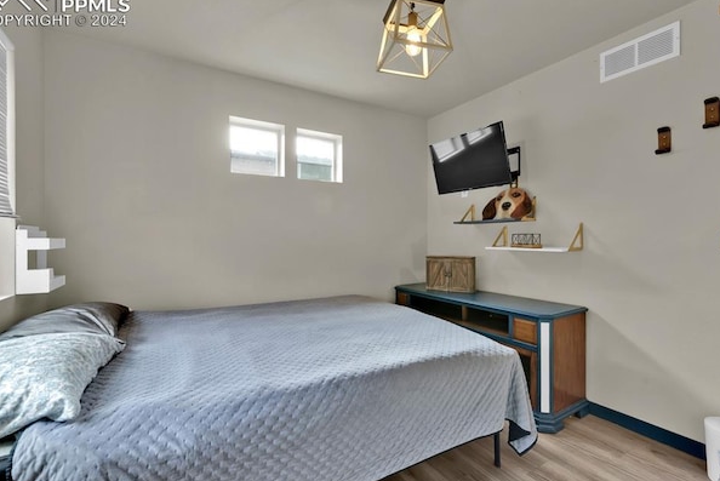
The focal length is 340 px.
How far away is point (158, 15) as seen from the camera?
221cm

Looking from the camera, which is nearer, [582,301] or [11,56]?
[11,56]

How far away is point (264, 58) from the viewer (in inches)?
106

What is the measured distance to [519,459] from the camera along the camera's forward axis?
1.99 metres

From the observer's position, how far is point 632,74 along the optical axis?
230 cm

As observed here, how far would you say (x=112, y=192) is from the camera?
2.55 metres

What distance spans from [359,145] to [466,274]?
1702 mm

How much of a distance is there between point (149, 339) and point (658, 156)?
3.29m

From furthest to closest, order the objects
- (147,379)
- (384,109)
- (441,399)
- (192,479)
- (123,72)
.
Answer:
1. (384,109)
2. (123,72)
3. (441,399)
4. (147,379)
5. (192,479)

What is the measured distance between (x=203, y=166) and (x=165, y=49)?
0.88 metres

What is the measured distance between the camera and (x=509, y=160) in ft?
10.0

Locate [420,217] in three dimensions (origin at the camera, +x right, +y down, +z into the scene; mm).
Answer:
(708, -270, 3997)

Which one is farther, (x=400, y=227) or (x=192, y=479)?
(x=400, y=227)

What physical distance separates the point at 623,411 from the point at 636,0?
2.63 m

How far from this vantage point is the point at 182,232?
9.07 feet

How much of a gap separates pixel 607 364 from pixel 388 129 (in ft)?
9.56

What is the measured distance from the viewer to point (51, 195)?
237cm

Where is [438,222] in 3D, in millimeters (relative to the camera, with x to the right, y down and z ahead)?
(900, -208, 3901)

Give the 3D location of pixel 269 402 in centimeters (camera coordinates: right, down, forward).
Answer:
(-34, 62, 130)

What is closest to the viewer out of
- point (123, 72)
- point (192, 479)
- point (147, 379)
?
point (192, 479)

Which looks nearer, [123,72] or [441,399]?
[441,399]

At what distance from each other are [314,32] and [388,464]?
8.53 ft

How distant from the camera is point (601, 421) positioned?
7.94 ft
